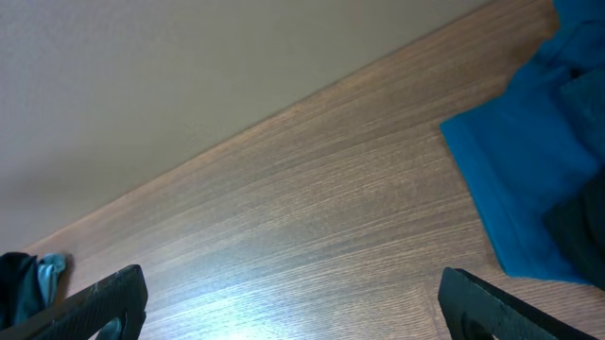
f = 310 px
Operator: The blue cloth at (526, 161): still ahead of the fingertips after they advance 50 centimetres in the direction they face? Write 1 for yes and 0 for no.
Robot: 0
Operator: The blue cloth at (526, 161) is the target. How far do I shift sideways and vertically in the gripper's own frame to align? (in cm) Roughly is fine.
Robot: right: 21 / down: 4
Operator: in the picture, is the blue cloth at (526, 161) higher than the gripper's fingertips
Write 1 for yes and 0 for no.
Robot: 1
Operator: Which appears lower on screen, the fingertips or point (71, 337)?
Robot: point (71, 337)
